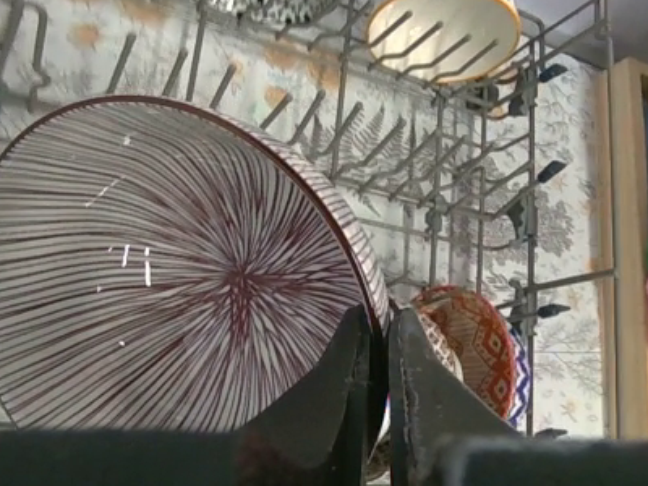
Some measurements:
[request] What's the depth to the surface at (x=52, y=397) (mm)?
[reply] 178 mm
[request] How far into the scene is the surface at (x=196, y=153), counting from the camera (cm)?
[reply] 16.6 cm
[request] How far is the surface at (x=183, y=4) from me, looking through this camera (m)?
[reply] 0.480 m
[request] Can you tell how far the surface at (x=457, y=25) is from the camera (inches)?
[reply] 16.8 in
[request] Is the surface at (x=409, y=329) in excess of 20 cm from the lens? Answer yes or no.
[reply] no
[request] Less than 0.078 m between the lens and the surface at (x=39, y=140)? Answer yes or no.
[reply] no
